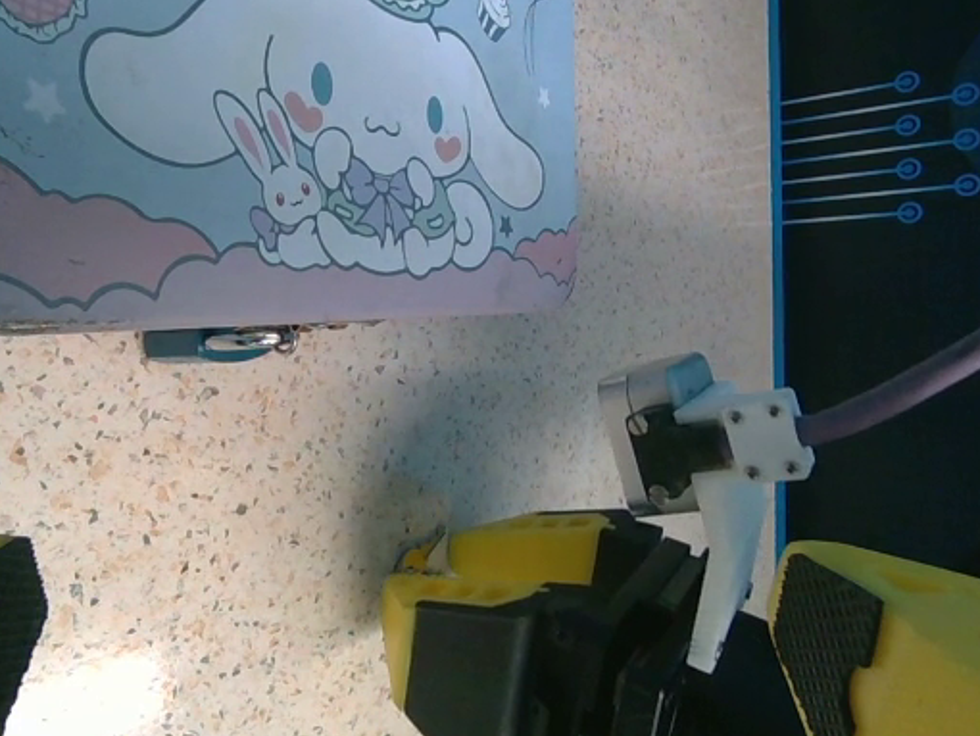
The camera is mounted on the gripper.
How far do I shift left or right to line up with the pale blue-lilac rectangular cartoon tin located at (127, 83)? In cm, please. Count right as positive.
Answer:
-4.3
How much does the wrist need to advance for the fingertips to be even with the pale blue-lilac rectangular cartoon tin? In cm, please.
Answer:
5.0
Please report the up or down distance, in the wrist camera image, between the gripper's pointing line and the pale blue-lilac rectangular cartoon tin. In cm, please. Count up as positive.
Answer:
5.1
